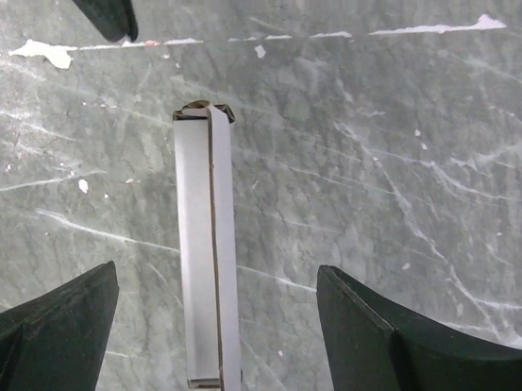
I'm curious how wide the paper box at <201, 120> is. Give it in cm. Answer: 2.4 centimeters wide.
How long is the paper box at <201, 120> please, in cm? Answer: Approximately 13.2 centimeters.
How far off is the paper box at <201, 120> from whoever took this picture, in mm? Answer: 176 millimeters.
